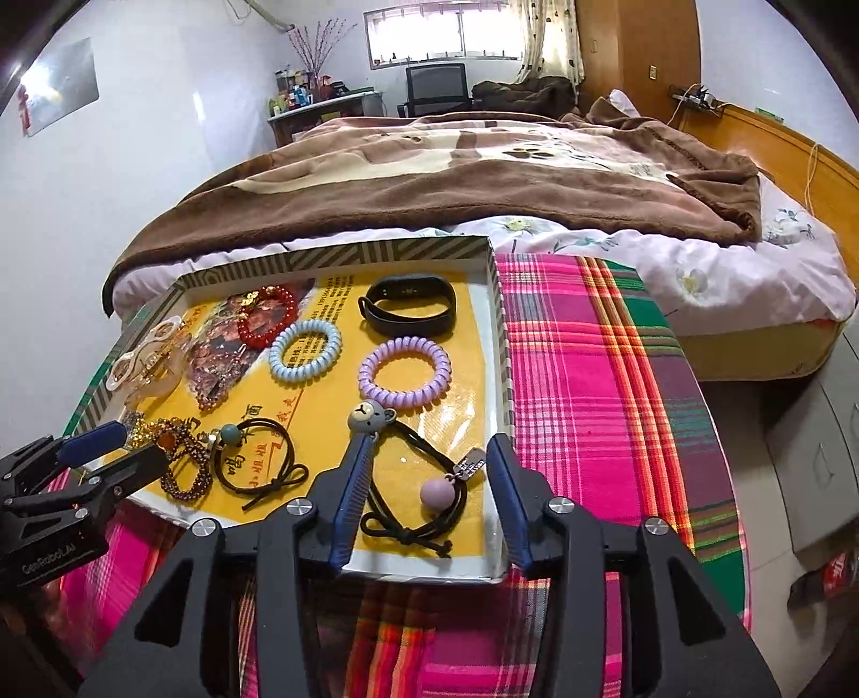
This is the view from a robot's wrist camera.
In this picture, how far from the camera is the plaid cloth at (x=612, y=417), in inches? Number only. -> 6.4
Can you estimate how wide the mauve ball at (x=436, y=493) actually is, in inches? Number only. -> 0.6
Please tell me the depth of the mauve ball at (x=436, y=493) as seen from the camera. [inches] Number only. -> 5.3
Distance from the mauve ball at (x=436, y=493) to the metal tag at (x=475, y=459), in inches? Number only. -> 1.0
